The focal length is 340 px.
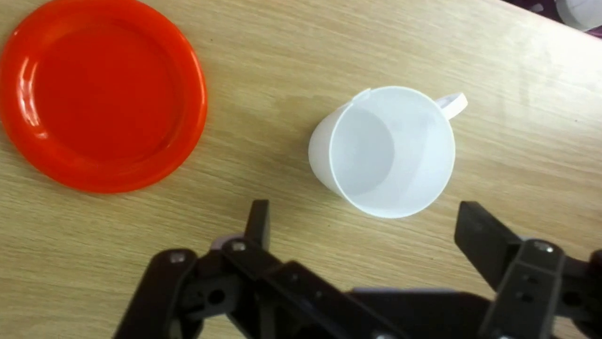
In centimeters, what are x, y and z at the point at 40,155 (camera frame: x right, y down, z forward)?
(-17.8, -1.0, 23.6)

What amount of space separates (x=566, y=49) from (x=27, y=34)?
416mm

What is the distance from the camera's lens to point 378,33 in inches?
10.80

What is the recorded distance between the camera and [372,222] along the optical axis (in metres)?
0.286

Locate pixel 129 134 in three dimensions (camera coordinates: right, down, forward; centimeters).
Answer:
(-12.3, -2.6, 24.7)

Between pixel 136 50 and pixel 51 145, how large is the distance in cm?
8.8

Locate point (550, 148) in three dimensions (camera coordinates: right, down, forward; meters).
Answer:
(0.220, -0.020, 0.304)

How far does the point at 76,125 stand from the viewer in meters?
0.242

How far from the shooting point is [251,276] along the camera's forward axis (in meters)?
0.098

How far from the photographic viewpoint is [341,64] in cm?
27.2

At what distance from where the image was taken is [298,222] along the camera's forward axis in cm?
27.6

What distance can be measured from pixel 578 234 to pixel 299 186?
0.261 metres

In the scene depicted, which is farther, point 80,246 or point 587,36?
point 587,36

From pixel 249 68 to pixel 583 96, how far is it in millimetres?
290

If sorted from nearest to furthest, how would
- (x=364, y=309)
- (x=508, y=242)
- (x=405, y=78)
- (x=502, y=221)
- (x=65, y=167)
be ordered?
(x=364, y=309), (x=508, y=242), (x=65, y=167), (x=405, y=78), (x=502, y=221)

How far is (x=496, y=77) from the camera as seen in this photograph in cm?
29.1

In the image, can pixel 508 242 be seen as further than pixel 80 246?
No

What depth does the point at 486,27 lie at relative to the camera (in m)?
0.286

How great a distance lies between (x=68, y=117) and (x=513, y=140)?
1.148 feet

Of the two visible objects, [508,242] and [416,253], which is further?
[416,253]

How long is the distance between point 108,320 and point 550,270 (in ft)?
0.921

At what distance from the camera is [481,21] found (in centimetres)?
28.5

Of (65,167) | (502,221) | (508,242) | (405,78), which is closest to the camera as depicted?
(508,242)
